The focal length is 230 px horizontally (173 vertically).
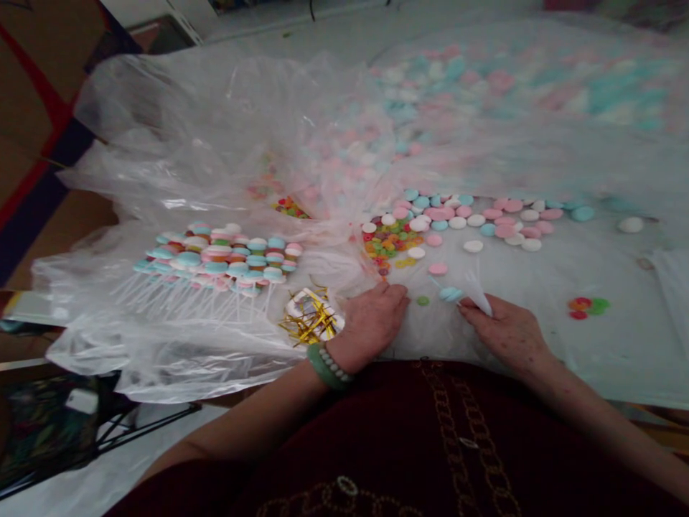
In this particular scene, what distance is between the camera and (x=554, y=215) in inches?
12.70

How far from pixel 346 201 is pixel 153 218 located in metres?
0.32

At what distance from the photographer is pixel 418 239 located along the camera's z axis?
0.37 m

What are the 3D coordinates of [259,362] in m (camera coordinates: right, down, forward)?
(-0.118, 0.194, 0.332)

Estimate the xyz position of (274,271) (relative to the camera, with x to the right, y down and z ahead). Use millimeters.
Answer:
(-113, 29, 381)

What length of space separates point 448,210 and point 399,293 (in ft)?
0.65

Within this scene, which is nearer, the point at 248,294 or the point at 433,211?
the point at 433,211

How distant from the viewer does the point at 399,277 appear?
362 millimetres

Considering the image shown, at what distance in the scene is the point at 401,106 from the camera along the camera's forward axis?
0.31 metres

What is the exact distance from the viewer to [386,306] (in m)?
0.28

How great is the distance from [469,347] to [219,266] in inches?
14.77

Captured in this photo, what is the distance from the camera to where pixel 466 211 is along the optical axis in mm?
359

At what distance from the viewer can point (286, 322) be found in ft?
1.25

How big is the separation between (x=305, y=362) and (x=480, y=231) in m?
0.35

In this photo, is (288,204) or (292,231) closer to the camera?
(292,231)

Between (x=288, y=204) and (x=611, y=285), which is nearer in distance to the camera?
(x=611, y=285)

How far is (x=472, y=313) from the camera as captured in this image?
274 mm

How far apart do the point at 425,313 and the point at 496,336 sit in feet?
0.35

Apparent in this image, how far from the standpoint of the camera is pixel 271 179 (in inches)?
18.93

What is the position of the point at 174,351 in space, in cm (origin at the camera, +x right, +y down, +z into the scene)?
(-25.0, 18.3, 35.9)

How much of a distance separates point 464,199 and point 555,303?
23.5 centimetres
